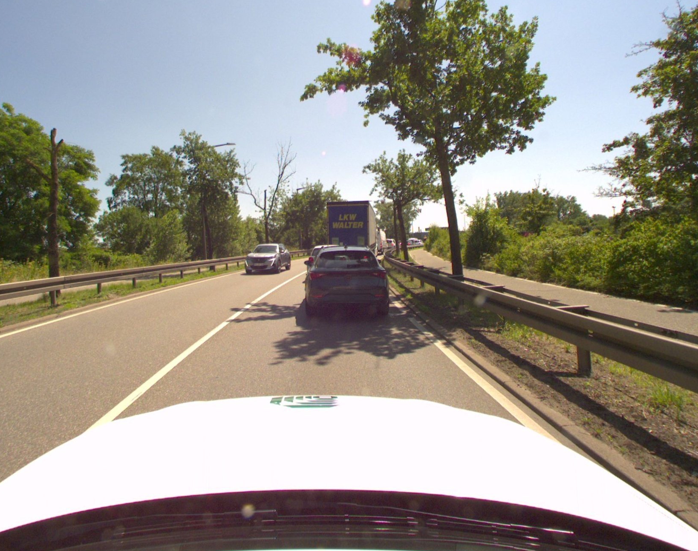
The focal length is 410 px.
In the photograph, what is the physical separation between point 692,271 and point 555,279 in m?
4.55

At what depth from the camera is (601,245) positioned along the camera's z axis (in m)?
11.0

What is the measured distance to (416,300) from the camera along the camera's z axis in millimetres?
9870

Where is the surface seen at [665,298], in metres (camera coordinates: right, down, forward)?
(5.88, 0.37, 8.67)

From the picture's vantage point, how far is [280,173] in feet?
112

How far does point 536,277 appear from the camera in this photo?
13585mm

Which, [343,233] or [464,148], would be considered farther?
[343,233]

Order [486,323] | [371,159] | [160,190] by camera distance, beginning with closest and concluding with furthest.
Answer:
[486,323], [371,159], [160,190]

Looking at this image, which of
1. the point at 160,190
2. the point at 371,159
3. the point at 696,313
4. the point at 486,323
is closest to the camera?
the point at 486,323

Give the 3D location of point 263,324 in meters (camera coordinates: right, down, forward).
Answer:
(-1.66, 0.91, 7.83)

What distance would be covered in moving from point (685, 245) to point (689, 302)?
1011 mm

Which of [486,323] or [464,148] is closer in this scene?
[486,323]

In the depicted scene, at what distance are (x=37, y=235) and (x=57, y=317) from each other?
67.4 feet

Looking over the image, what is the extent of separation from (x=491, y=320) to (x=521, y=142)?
606 cm

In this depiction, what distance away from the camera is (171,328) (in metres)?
7.26

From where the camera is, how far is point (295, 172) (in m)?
33.5

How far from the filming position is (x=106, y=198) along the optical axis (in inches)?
1716

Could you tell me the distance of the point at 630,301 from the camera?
879cm

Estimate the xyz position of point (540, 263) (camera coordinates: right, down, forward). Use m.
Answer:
(5.58, -0.40, 13.17)

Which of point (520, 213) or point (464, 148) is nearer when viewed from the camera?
point (464, 148)

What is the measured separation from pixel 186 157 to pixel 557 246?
18442 mm

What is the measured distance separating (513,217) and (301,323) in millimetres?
21490

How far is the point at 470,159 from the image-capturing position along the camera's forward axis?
12060mm
